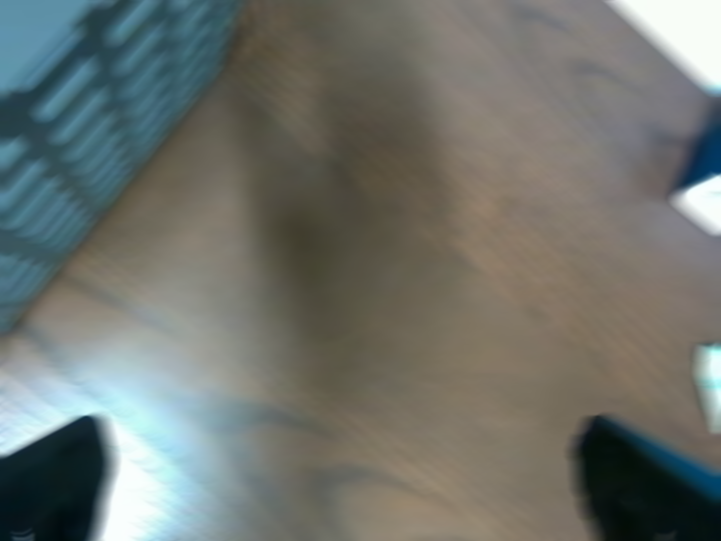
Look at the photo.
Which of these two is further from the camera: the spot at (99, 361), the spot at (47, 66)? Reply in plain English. Of the pair the spot at (99, 361) and the spot at (47, 66), the one farther out is the spot at (99, 361).
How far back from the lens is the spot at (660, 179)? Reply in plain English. From the lens, the spot at (660, 179) is about 516 mm away.
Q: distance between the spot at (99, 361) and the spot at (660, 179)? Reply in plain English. The vector from the spot at (99, 361) to the spot at (660, 179) has a length of 550 mm.
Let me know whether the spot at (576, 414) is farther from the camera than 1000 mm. No
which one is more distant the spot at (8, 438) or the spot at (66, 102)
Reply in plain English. Given the spot at (8, 438) and the spot at (66, 102), the farther one from the lens is the spot at (8, 438).
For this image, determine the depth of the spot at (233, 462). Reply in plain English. The picture puts the spot at (233, 462) at a depth of 356 mm.
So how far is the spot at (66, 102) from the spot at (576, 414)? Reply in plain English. Straight-line distance, the spot at (66, 102) to the spot at (576, 414): 453 mm.
